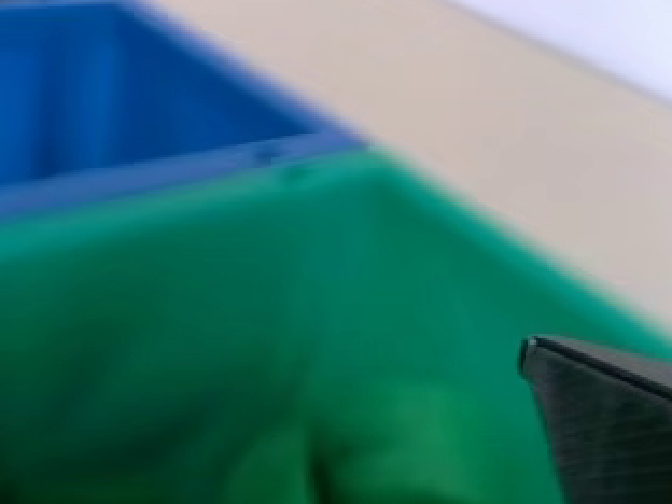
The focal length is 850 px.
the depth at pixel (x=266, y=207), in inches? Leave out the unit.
7.4

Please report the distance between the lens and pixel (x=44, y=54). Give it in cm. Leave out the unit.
26.8

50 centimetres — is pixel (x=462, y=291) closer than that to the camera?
yes

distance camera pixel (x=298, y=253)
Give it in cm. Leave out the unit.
20.4

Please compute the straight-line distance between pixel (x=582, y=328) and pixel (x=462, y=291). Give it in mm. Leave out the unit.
29

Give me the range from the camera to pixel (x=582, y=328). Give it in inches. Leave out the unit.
7.5

